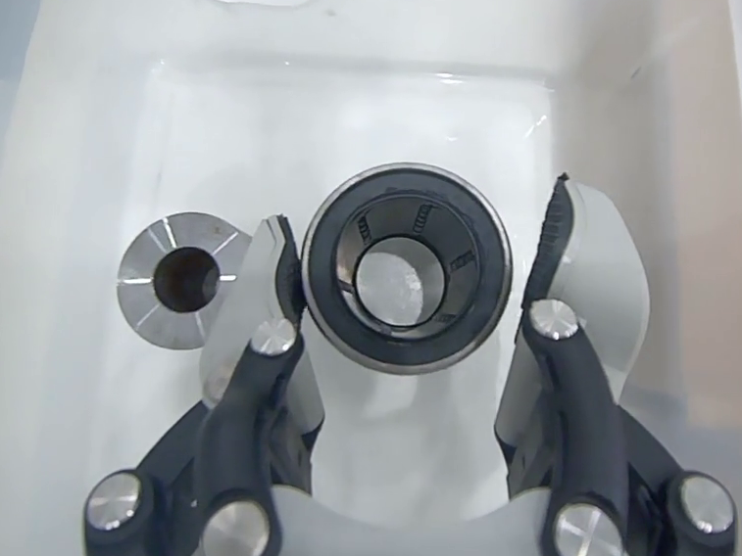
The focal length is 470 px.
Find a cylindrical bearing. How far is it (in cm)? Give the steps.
Pixel: (176, 269)
Edges: (145, 338), (204, 214)
Apparent span = sqrt((204 - 145)**2 + (338 - 214)**2) = 137 px
Real span ~ 3.7 cm
Depth = focal length * real span / apparent span = 470 * 3.7 / 137 = 12.7 cm
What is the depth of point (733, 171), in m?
0.10
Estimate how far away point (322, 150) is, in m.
0.19
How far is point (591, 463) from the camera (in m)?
0.07
